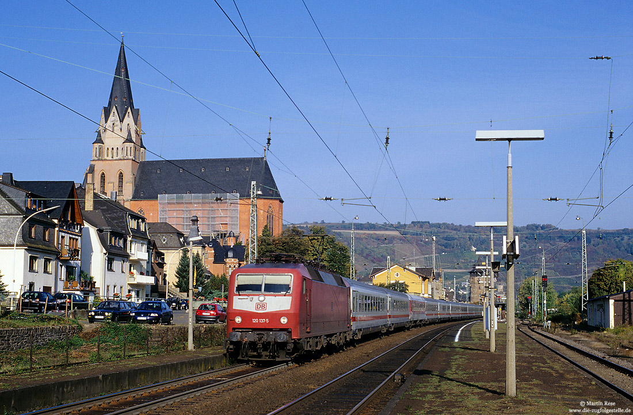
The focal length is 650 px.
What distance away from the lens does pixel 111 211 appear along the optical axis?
75.2 meters

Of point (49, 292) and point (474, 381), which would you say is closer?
point (474, 381)

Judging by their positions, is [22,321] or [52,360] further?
[22,321]

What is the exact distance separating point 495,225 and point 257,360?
1198 cm

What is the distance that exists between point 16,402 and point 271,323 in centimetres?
934

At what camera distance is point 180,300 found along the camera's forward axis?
75812 mm

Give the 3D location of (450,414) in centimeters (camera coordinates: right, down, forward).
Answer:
(268, 415, 1298)

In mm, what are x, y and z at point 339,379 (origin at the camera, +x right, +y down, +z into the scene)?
(653, 4925, 18625)

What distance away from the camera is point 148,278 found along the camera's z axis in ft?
259

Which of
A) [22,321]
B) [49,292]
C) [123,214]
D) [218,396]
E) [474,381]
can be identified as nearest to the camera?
[218,396]

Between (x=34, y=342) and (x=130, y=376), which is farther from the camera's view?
(x=34, y=342)

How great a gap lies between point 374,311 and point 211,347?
48.0 ft

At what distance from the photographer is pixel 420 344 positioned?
35781 mm

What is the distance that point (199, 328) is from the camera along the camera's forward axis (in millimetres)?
28078

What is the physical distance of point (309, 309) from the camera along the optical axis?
22.7m

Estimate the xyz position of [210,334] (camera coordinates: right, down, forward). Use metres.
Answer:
(-4.54, 5.41, 27.72)

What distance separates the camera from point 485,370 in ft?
69.5

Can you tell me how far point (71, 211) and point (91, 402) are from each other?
164 feet

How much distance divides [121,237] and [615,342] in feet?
173

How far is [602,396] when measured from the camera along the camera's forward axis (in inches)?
613

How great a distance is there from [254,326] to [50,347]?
855 centimetres

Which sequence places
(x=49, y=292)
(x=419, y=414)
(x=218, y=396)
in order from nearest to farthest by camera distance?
(x=419, y=414) < (x=218, y=396) < (x=49, y=292)

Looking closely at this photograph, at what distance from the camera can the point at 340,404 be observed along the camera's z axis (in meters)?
14.6
